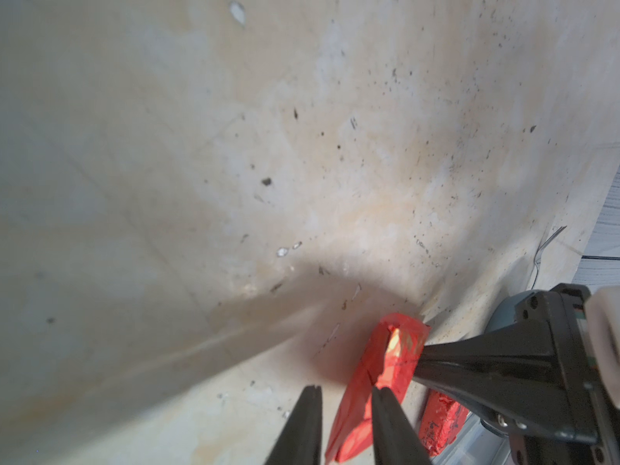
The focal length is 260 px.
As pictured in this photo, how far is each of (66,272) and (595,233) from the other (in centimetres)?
75.5

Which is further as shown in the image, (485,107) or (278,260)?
(485,107)

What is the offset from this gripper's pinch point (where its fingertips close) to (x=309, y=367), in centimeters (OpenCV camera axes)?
(-1.1, 0.5, 3.0)

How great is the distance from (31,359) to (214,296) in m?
0.041

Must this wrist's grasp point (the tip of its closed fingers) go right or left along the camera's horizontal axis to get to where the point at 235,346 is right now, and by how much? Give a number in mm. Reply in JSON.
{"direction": "left", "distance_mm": 38}

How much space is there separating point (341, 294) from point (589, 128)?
1.109 ft

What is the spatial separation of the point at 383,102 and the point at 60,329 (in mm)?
116

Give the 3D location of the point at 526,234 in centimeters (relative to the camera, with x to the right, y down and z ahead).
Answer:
(21.6, 0.2, 23.7)

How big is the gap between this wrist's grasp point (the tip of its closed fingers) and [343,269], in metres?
0.046

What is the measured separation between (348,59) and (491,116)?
10.8cm

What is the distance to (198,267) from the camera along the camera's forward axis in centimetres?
8.2

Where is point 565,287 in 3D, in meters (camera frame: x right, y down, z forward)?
(0.148, 0.030, 0.133)

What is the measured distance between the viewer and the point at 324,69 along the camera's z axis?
8.5cm

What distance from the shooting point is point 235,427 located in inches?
4.26

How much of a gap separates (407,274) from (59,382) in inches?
5.51

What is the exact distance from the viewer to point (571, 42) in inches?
6.68

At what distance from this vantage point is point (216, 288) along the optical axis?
8.7cm

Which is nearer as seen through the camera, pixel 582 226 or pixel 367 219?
pixel 367 219

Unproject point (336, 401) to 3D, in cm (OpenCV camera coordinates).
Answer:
(1.6, 9.0, 14.2)

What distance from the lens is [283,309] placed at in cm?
10.4

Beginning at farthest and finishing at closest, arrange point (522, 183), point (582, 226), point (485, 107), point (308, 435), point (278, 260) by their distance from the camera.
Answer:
point (582, 226) > point (522, 183) > point (485, 107) > point (278, 260) > point (308, 435)

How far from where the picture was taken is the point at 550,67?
0.165m

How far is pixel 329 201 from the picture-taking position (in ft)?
0.329

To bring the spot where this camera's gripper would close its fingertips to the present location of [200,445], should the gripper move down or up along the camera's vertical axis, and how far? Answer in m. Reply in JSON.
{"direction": "down", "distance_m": 0.021}

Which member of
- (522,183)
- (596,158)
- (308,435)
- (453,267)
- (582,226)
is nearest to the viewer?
(308,435)

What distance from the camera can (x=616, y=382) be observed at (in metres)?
0.077
